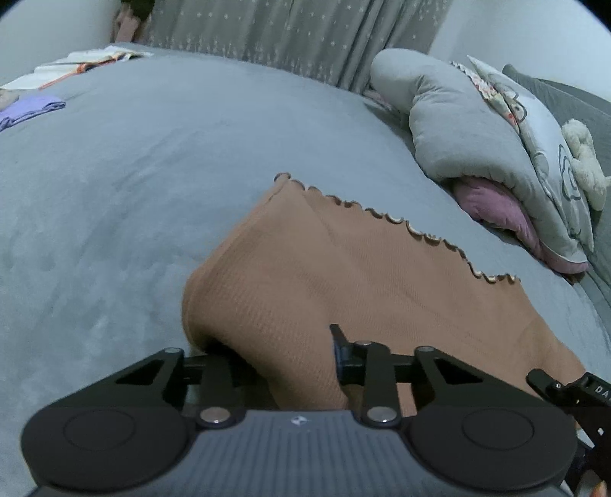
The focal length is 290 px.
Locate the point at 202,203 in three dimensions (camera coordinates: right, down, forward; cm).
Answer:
(-8.9, -5.6, 24.8)

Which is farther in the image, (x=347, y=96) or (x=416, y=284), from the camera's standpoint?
(x=347, y=96)

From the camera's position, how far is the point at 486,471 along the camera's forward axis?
34 millimetres

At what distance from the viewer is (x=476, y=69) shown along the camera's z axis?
25.67 inches

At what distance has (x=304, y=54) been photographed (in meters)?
1.78

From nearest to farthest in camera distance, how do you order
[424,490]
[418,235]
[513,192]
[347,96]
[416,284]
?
[424,490]
[416,284]
[418,235]
[513,192]
[347,96]

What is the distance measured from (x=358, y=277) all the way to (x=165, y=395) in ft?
0.56

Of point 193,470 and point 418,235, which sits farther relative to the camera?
point 418,235

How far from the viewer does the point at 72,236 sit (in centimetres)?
17.1

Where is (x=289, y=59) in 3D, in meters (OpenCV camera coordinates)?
(-0.077, -1.593, 1.808)

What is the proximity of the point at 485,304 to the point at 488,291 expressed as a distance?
38 mm

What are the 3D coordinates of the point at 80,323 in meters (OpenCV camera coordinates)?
(-0.134, 0.036, 0.133)

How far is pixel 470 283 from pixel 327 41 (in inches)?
88.69

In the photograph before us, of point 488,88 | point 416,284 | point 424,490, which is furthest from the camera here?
point 488,88

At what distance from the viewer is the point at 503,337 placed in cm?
23.4

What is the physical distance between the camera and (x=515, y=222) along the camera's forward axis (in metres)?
0.44

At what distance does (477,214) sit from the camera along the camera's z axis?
1.572 ft

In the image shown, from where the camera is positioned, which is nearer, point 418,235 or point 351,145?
point 418,235

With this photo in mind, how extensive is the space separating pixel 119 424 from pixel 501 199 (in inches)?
24.37

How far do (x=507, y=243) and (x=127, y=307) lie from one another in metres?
0.62

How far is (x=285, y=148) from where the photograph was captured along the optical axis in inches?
15.71

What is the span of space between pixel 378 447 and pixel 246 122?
489 millimetres

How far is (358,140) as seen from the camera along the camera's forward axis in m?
0.56
